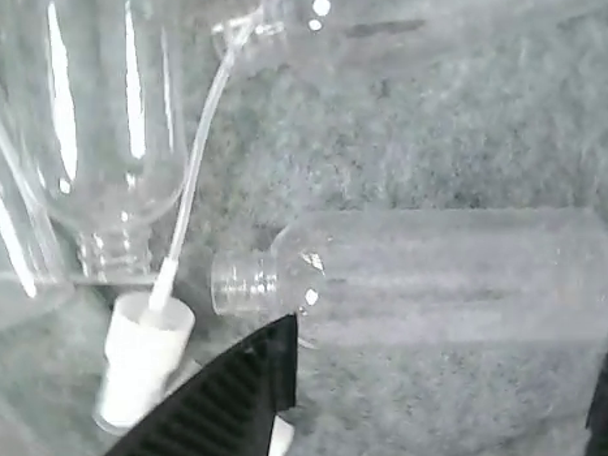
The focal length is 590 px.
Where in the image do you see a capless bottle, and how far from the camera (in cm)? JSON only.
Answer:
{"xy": [452, 278], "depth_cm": 19.2}

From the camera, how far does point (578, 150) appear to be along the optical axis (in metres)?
0.181

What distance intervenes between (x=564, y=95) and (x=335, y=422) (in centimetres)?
13.2

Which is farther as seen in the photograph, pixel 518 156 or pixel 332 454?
pixel 332 454

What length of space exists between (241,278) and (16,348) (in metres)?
0.074

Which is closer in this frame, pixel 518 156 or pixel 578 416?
pixel 518 156

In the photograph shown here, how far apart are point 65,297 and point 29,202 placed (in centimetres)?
3.1

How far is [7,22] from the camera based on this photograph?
17.7 cm

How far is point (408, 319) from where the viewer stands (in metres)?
0.195

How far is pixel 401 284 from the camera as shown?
193 mm

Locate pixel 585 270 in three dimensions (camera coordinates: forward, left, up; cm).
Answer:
(19.0, -9.5, -1.4)

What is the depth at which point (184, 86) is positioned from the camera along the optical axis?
0.589 feet

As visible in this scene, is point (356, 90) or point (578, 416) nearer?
point (356, 90)

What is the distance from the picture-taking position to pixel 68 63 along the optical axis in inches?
7.04

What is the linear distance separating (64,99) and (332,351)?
0.113 metres

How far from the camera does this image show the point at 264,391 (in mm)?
112

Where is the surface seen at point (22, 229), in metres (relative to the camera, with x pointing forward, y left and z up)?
(0.188, 0.085, -0.001)

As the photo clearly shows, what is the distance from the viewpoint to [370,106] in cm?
18.0
